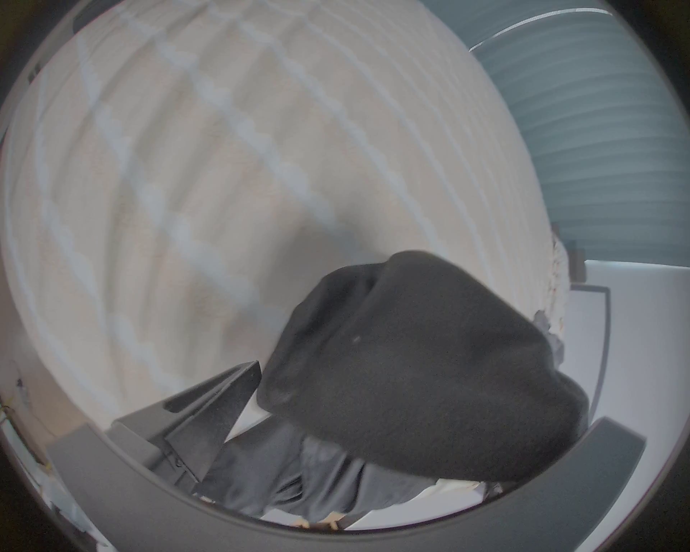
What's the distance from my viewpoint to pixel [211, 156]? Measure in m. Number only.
0.09

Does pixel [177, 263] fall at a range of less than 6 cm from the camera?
nope

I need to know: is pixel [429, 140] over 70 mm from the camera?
yep

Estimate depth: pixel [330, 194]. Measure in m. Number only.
0.13

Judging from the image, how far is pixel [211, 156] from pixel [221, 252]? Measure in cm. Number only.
6

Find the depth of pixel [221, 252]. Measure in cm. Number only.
10

